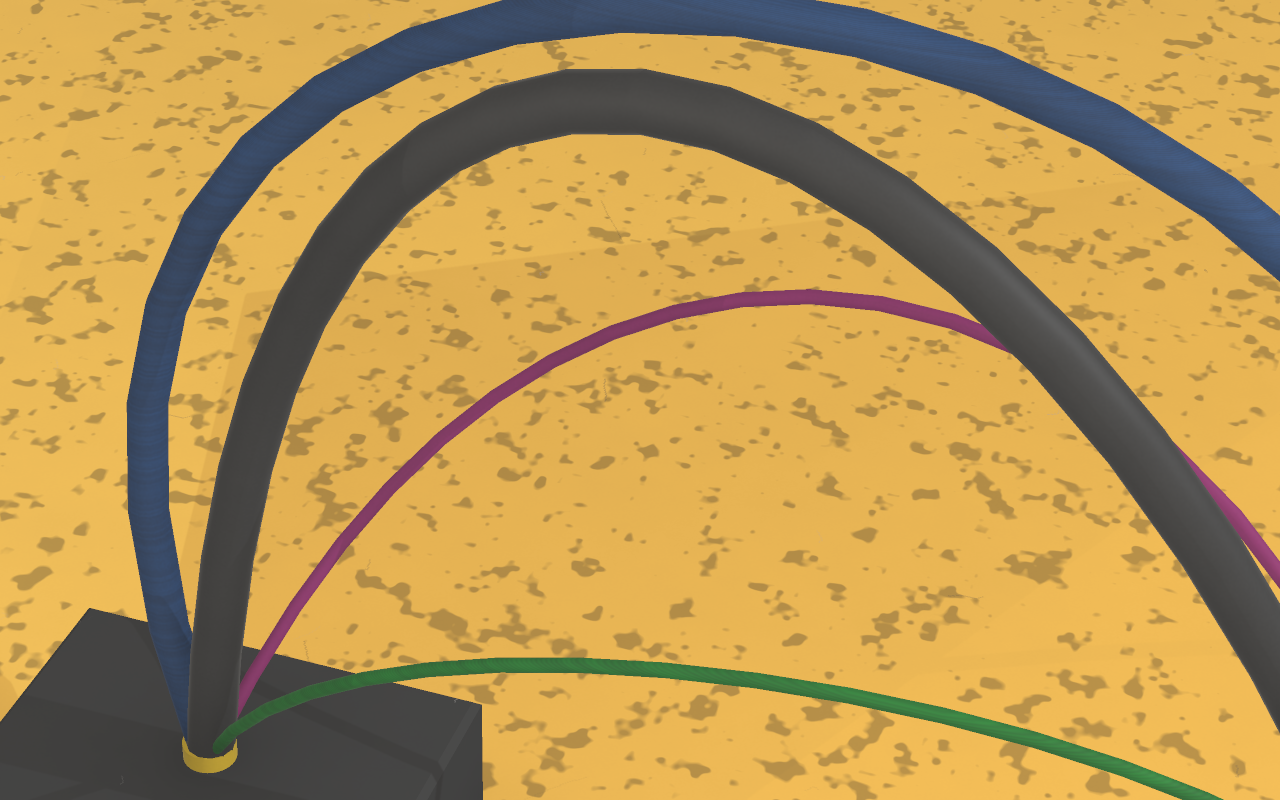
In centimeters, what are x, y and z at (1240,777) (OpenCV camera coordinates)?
(17.9, 11.3, 83.3)

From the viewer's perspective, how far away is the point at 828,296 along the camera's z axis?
0.682 meters

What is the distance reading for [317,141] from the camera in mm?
1122

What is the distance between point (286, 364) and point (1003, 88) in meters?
0.178

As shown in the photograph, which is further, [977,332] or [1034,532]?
[1034,532]

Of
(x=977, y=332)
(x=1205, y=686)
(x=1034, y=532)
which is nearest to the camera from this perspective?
(x=977, y=332)

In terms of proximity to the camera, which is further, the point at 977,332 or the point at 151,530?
the point at 151,530

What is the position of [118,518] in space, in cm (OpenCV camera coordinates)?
(-17.2, 3.9, 92.1)

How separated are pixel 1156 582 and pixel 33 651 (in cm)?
35.9

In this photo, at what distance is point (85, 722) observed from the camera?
0.760 metres

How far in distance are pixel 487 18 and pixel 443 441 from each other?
162 millimetres

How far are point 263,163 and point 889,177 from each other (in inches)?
7.05

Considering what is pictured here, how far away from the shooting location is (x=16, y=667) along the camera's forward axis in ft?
2.819

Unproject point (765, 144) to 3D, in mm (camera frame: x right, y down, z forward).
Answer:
(24, -50, 541)

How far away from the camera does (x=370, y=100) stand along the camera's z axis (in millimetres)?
1150

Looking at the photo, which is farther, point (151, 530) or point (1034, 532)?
point (1034, 532)

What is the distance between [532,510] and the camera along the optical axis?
0.930 metres

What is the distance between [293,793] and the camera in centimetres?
74.0

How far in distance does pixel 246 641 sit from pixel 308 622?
21 mm

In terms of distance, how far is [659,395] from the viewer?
3.232ft

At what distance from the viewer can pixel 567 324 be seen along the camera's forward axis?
102.0 cm

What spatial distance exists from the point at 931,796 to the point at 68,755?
251 millimetres

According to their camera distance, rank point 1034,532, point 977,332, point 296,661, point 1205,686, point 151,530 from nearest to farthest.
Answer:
point 977,332, point 151,530, point 296,661, point 1205,686, point 1034,532
